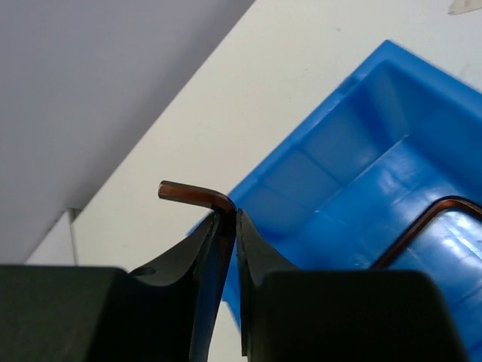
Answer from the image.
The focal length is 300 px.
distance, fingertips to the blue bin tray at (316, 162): 10.7 centimeters
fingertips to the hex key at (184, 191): 3.2 centimeters
